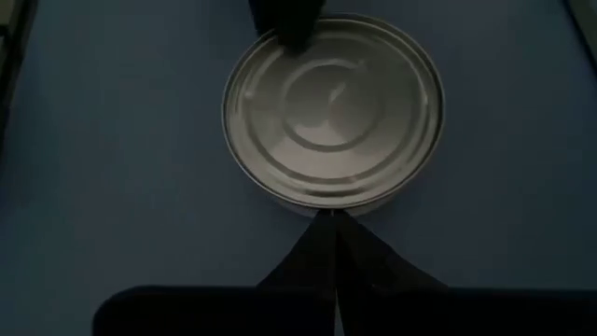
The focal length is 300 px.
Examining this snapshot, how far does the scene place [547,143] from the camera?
13.9cm

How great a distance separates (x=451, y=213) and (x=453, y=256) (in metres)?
0.02

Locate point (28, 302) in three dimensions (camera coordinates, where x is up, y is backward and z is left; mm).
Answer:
(-61, -137, 124)

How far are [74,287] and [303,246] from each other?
0.13m

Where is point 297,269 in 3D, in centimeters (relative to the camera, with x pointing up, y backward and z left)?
(-2.1, -6.4, 0.1)

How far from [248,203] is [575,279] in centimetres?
13.9

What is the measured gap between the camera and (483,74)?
15.3 centimetres

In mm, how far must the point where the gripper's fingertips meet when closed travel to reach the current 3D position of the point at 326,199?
8

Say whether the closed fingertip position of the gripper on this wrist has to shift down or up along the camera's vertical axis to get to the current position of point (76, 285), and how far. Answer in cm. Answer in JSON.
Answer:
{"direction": "down", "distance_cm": 3.5}

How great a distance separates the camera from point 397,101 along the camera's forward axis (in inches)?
4.73

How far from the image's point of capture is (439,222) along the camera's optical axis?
0.13 m

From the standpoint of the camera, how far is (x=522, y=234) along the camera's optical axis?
0.419 feet

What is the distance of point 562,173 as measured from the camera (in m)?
0.13

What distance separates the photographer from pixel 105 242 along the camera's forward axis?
143 millimetres

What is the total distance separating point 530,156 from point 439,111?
0.06 meters

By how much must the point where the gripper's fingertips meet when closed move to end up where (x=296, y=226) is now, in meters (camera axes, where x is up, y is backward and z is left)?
(-0.007, -0.028, 0.012)

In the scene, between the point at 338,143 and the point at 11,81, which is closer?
the point at 338,143

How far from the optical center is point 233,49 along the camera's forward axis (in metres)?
0.17

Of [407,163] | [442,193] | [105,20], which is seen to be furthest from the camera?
[105,20]

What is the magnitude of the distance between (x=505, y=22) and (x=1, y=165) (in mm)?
281

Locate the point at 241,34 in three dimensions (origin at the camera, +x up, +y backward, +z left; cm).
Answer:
(7.8, -17.5, 3.4)

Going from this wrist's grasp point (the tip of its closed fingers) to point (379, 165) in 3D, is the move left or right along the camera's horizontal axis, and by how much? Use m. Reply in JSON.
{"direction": "right", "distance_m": 0.019}

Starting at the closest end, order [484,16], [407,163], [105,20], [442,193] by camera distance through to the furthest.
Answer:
[407,163]
[442,193]
[484,16]
[105,20]

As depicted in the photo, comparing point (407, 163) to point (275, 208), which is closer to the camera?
point (407, 163)

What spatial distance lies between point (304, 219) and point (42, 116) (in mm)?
159

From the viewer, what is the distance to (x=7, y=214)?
152 mm

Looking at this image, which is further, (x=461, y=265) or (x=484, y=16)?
(x=484, y=16)
